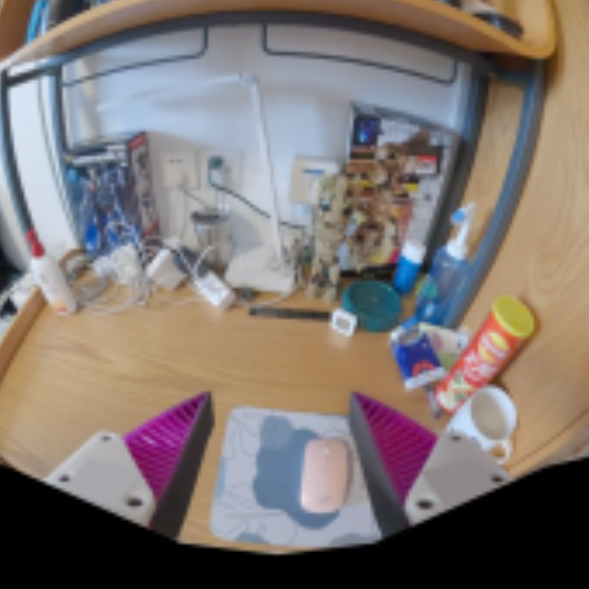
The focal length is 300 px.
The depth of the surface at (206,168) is 586 mm.
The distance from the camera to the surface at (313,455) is 358 mm.
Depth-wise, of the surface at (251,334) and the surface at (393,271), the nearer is the surface at (251,334).
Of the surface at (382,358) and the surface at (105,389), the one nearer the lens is the surface at (105,389).
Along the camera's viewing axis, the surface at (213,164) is 567 mm out.
